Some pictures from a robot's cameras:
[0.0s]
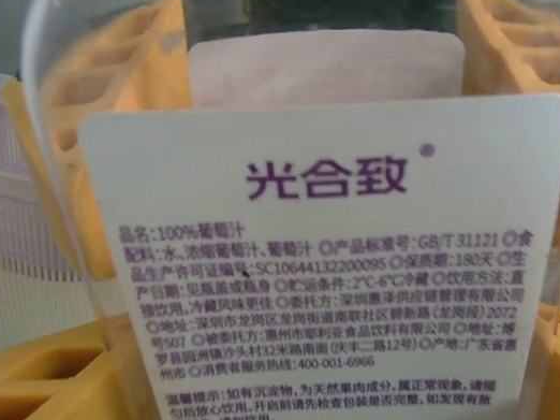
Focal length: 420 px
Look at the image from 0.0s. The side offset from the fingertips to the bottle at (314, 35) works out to 3 mm left.
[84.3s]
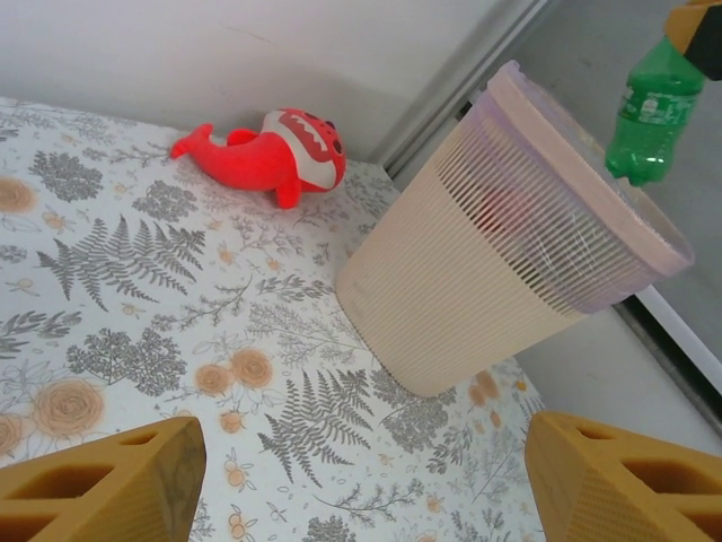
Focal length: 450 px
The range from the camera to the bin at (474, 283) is 417 mm.
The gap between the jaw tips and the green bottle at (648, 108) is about 444 mm.
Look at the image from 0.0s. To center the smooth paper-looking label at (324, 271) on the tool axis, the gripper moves 2 mm left and 36 mm up.
